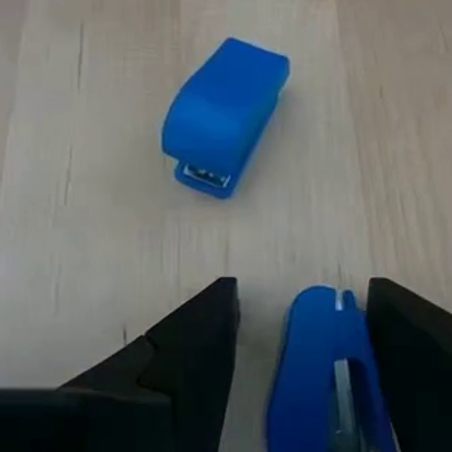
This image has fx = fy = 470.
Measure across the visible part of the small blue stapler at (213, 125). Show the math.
Physical span ≈ 3.8 cm
Opposite edges: (185, 182), (253, 45)
Span in pixels = sqrt((253 - 185)^2 + (182 - 45)^2) = 153 px
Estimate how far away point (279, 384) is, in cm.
9.6
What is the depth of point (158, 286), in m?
0.113
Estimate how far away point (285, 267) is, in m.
0.114
